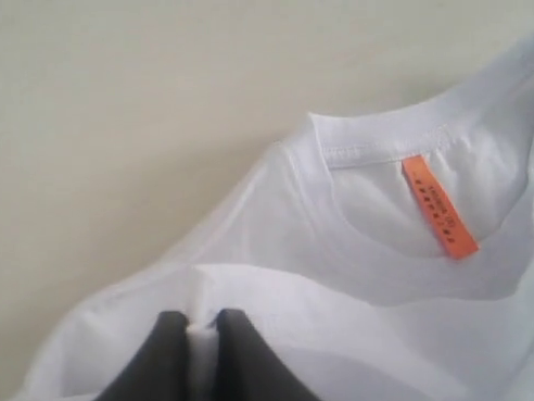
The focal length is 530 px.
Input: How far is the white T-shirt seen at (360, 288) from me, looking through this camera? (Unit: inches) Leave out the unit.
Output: 9.8
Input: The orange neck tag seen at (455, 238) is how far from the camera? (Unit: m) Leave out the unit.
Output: 0.268
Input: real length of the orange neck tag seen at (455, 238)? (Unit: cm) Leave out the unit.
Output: 5.7
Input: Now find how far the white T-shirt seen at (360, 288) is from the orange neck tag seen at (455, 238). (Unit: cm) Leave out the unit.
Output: 6.1
